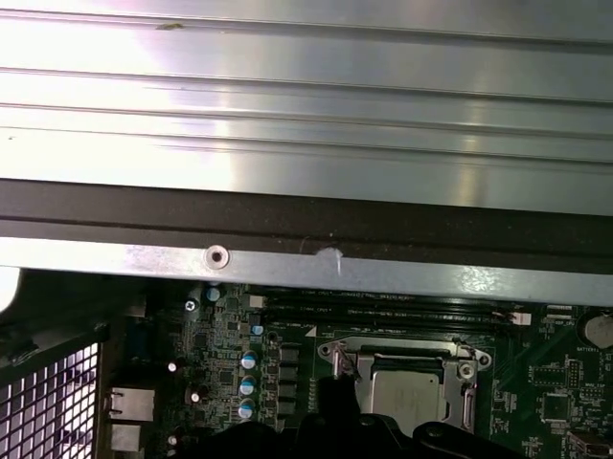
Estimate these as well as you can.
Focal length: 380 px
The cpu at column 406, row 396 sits 217mm from the camera.
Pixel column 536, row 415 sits 224mm from the camera.
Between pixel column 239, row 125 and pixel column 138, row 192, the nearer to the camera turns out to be pixel column 138, row 192.
